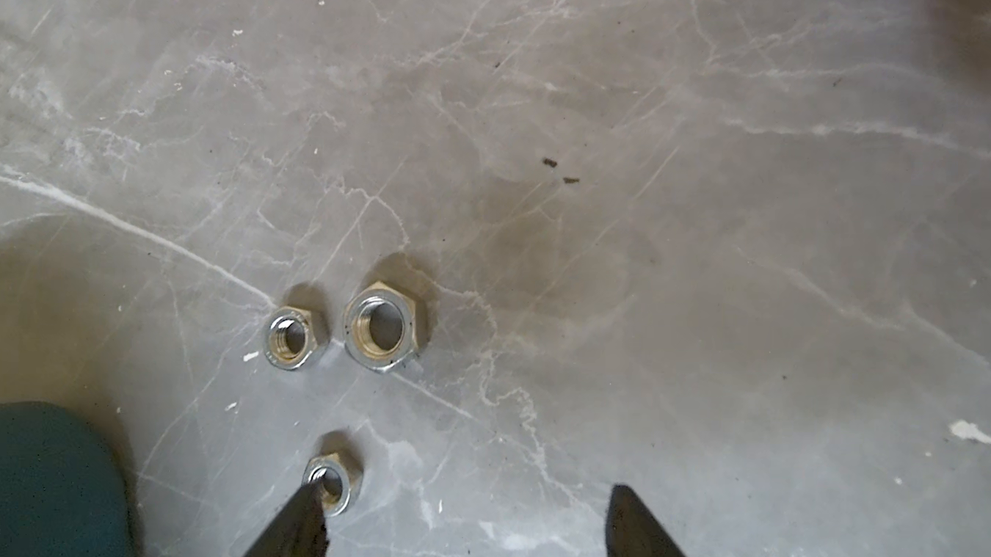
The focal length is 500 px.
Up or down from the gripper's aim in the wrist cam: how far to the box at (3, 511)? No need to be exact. down by 4 cm
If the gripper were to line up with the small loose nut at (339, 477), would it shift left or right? left
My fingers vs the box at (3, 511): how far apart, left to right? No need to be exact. left by 13 cm
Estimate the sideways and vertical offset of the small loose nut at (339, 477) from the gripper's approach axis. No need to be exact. left by 4 cm, down by 5 cm
